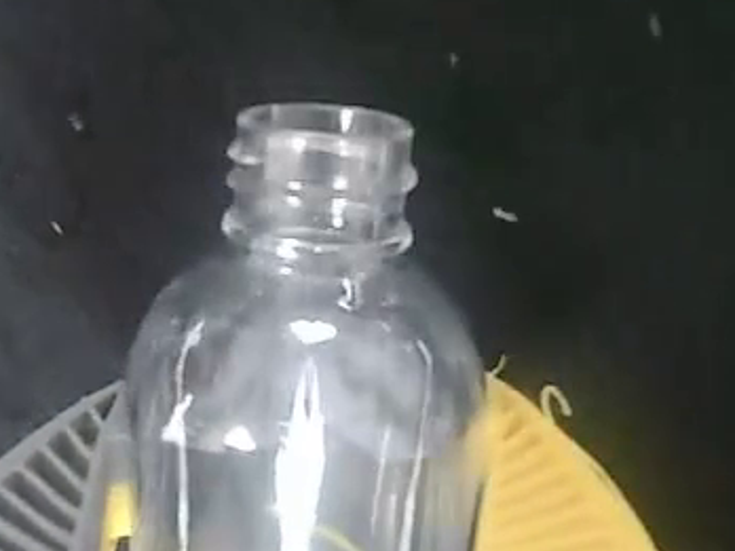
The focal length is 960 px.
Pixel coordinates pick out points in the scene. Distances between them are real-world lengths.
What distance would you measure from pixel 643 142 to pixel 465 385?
0.042 m

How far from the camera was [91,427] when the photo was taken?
0.115 m

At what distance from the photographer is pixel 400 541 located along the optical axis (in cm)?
10.6

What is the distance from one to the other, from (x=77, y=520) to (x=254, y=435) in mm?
22

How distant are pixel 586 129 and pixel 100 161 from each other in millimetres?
65

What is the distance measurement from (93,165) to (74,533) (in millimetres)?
52

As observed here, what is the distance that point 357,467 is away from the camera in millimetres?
103

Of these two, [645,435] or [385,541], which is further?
[645,435]

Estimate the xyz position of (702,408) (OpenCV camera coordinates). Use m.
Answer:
(0.048, 0.019, 0.144)

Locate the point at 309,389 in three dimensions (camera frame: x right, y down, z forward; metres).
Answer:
(-0.006, 0.012, 0.103)

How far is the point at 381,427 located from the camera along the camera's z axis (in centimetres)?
10.5

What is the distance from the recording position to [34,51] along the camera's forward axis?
124 mm

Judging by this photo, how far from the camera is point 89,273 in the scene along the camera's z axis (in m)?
0.134

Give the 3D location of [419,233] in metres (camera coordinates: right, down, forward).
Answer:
(0.007, -0.006, 0.134)

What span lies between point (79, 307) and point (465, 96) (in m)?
0.062

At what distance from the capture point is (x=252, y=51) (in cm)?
12.5

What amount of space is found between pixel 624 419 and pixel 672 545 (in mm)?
24

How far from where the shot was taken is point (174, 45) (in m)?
0.124

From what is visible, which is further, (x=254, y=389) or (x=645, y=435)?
(x=645, y=435)

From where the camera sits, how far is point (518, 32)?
0.409ft
